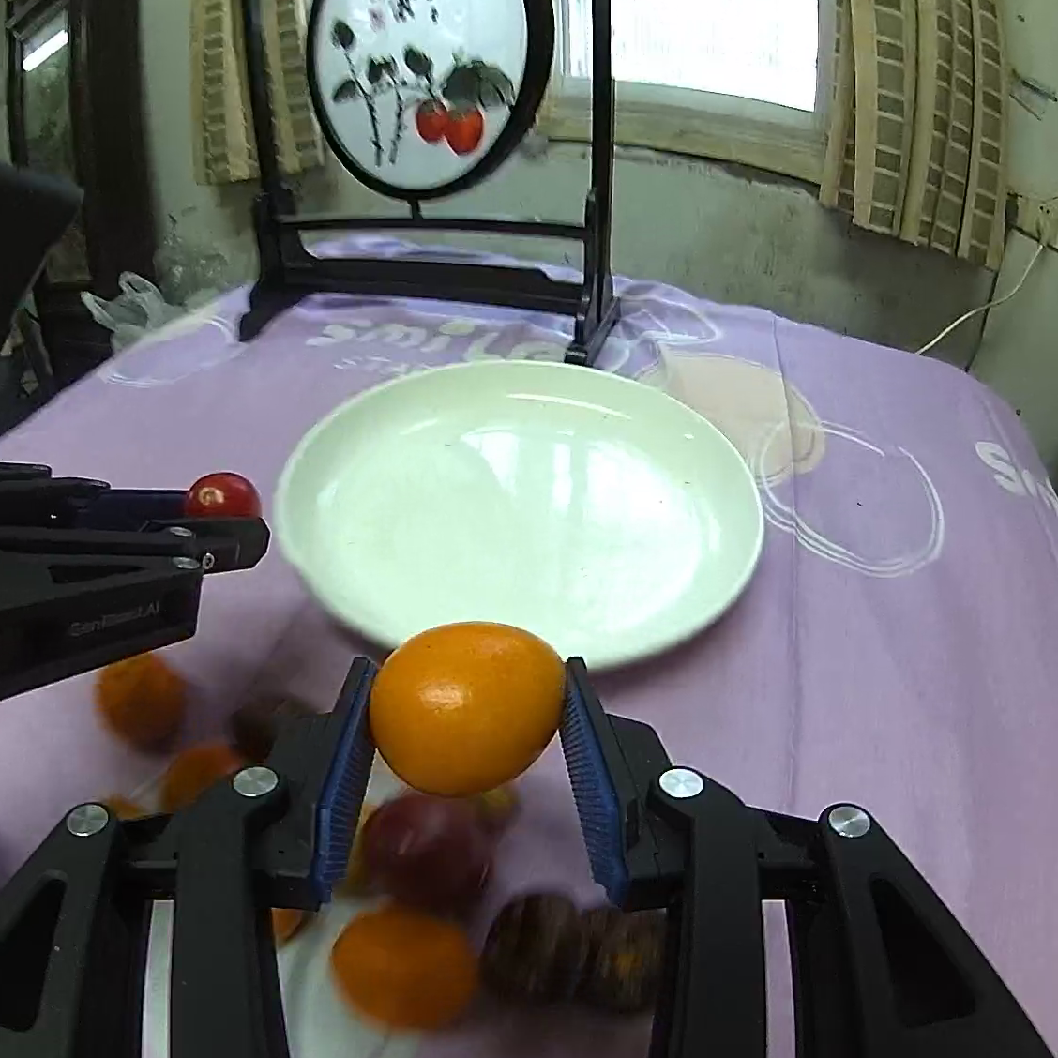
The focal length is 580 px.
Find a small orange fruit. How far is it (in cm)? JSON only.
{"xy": [464, 707], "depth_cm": 9.9}
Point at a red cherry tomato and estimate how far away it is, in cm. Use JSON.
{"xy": [224, 495], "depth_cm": 18.8}
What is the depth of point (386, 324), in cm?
52.4
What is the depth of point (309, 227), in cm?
51.9
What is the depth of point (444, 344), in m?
0.478
